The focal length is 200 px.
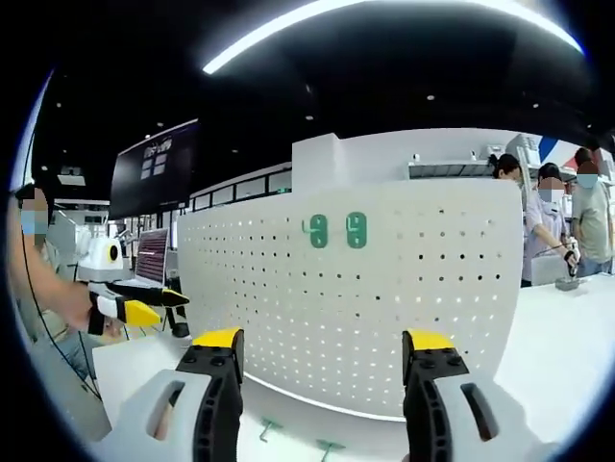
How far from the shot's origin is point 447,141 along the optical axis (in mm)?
2141

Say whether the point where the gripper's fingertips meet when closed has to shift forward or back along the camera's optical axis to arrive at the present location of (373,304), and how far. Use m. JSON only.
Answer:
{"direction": "forward", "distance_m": 0.112}

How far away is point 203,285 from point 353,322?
35.0 cm

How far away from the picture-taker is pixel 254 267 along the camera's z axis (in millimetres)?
327

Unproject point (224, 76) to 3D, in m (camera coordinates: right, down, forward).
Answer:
(-1.093, -1.852, 1.630)

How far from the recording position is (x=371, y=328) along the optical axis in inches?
9.48

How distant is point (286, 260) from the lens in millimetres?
296

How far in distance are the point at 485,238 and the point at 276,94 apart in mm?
2709

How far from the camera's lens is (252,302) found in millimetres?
333

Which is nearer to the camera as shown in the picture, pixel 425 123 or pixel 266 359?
pixel 266 359

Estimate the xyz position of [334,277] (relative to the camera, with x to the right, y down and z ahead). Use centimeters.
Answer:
(2.2, 5.4, 26.3)

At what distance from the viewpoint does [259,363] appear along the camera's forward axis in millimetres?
335

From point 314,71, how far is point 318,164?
136.4 cm

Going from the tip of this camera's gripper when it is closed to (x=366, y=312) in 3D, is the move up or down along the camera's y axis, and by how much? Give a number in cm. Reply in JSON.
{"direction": "down", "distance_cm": 4.2}

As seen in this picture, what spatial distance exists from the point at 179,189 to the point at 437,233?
750 mm

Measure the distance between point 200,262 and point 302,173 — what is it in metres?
2.745

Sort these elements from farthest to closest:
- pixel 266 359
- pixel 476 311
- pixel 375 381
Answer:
pixel 266 359, pixel 375 381, pixel 476 311

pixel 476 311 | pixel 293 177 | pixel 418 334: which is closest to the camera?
pixel 418 334

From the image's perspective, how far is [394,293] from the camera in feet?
0.749

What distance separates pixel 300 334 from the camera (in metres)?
0.289

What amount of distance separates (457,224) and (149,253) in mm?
1033

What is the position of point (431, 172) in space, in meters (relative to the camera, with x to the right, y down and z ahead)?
(1.345, -0.750, 2.066)

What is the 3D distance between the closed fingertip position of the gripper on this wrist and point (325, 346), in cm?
17.9

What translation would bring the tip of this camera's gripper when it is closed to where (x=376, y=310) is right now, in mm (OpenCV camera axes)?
(62, 39, 111)

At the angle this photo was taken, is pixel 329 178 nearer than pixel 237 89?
No

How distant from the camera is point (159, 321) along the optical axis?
14.8 centimetres
